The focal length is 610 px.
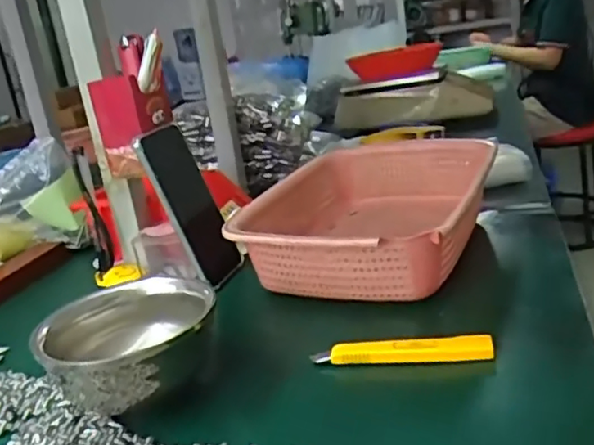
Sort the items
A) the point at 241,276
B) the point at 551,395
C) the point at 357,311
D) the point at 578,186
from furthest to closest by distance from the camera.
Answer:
the point at 578,186 → the point at 241,276 → the point at 357,311 → the point at 551,395

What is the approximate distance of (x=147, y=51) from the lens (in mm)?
588

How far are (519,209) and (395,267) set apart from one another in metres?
0.272

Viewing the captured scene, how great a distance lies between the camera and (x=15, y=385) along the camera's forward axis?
0.478 m

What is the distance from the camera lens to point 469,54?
2.154m

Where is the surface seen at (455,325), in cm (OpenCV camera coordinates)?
(12.2, 7.9, 47.1)

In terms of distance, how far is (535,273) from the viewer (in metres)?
0.538

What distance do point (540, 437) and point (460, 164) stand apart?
379mm

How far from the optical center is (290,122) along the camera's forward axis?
0.946 metres

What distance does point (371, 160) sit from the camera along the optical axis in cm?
74.7

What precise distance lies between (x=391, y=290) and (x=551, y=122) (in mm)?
2303

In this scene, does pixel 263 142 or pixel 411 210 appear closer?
pixel 411 210

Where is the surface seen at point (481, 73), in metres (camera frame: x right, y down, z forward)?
(0.586, -0.474, 1.944)

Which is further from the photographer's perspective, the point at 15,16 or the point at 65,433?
the point at 15,16

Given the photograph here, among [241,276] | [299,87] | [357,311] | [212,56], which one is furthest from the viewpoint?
[299,87]

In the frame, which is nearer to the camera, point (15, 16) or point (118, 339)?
point (118, 339)

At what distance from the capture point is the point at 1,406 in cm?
45.3

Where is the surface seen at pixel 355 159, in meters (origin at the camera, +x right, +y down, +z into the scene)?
(0.072, -0.077, 0.749)

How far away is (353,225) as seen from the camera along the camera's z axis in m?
0.729

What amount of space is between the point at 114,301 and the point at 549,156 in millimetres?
2526

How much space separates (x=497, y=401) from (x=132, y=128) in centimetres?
40.5

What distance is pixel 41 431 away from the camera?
0.418 meters

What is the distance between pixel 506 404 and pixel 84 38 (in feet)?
1.638
